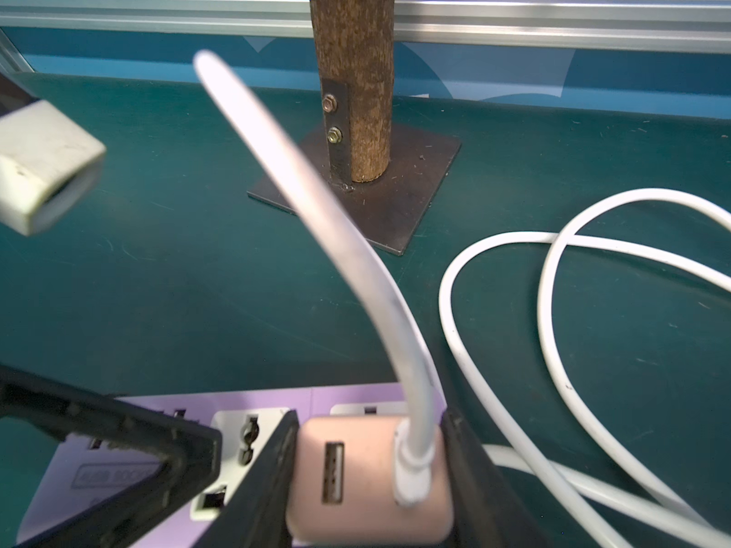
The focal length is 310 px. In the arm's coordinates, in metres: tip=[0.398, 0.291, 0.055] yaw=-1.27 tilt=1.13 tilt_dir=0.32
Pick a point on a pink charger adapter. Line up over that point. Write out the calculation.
Pink charger adapter: pixel (367, 474)
Where the gripper would land: (381, 459)
Error right in the picture ≈ -0.004 m
Error up in the picture ≈ -0.011 m
Picture right, in the arm's axes = (cos(yaw), sin(yaw)) = (cos(-1.27), sin(-1.27)) = (0.296, -0.955)
Picture up, in the arm's axes = (-sin(yaw), cos(yaw)) = (0.955, 0.296)
Move = error right · picture right + error up · picture up = -0.004 · (0.296, -0.955) + (-0.011) · (0.955, 0.296) = (-0.012, 0.001) m
Goal = tip + move = (0.398, 0.291) + (-0.012, 0.001) = (0.386, 0.292) m
Distance to move = √((-0.012)² + 0.001²) = 0.012 m
Lined up to begin with (within 0.02 m)? 0.012 < 0.02, so yes
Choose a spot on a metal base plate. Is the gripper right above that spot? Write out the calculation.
Metal base plate: pixel (390, 199)
Where the gripper would land: (381, 459)
Error right in the picture ≈ 0.011 m
Error up in the picture ≈ 0.156 m
Picture right, in the arm's axes = (cos(yaw), sin(yaw)) = (cos(-1.27), sin(-1.27)) = (0.296, -0.955)
Picture up, in the arm's axes = (-sin(yaw), cos(yaw)) = (0.955, 0.296)
Move = error right · picture right + error up · picture up = 0.011 · (0.296, -0.955) + 0.156 · (0.955, 0.296) = (0.152, 0.036) m
Goal = tip + move = (0.398, 0.291) + (0.152, 0.036) = (0.550, 0.327) m
Distance to move = √(0.152² + 0.036²) = 0.156 m
Lined up (within 0.02 m)? 0.156 ≥ 0.02, so no
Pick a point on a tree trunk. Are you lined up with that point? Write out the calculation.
Tree trunk: pixel (362, 95)
Where the gripper would land: (381, 459)
Error right in the picture ≈ -0.009 m
Error up in the picture ≈ 0.190 m
Picture right, in the arm's axes = (cos(yaw), sin(yaw)) = (cos(-1.27), sin(-1.27)) = (0.296, -0.955)
Picture up, in the arm's axes = (-sin(yaw), cos(yaw)) = (0.955, 0.296)
Move = error right · picture right + error up · picture up = -0.009 · (0.296, -0.955) + 0.190 · (0.955, 0.296) = (0.179, 0.065) m
Goal = tip + move = (0.398, 0.291) + (0.179, 0.065) = (0.577, 0.356) m
Distance to move = √(0.179² + 0.065²) = 0.190 m
Lined up (within 0.02 m)? 0.190 ≥ 0.02, so no
